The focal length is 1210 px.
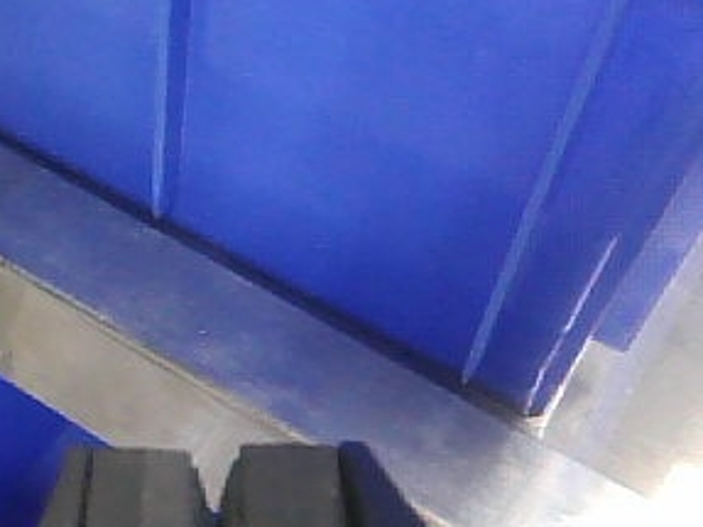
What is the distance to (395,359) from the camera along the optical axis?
13.47 inches

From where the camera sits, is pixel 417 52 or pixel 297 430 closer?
pixel 417 52

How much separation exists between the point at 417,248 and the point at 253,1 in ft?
0.25

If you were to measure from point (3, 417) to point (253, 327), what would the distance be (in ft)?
1.44

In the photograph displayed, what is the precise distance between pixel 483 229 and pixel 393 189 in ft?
0.08

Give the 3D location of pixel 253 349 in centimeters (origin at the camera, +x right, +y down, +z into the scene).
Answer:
(-2.6, 2.3, 32.6)

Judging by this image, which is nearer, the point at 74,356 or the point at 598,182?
the point at 598,182

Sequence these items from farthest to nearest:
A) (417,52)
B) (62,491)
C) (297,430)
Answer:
(297,430)
(417,52)
(62,491)

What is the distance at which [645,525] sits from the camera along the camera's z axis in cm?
31.2

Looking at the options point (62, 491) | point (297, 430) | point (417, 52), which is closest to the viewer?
point (62, 491)

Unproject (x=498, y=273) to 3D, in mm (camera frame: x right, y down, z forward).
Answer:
(36, 2, 307)

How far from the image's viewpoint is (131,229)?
34.1 cm

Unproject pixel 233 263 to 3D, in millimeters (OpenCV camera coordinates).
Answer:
(-34, 0, 353)

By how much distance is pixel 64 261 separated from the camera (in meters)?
0.33

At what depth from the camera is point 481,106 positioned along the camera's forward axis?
27.8 cm

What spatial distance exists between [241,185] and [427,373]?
0.07m

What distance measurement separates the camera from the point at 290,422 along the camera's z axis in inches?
12.36

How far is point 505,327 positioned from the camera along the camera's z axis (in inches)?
12.48

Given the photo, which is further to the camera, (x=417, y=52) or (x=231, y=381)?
(x=231, y=381)

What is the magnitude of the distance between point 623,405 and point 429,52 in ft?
0.42

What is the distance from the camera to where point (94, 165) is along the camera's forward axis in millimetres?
355

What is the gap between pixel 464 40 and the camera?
26.8 cm

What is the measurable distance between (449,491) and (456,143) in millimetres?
86
